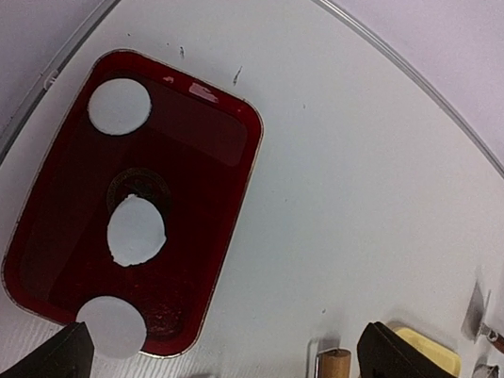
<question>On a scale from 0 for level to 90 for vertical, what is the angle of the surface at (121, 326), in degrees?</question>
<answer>approximately 29 degrees</answer>
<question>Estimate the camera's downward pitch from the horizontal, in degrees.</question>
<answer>approximately 65 degrees</answer>
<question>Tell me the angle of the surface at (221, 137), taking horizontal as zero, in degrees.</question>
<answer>approximately 1 degree</answer>
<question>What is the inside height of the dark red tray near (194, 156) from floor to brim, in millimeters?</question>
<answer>approximately 14 mm</answer>
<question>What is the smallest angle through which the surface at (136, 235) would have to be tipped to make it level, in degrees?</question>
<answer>approximately 1 degree</answer>
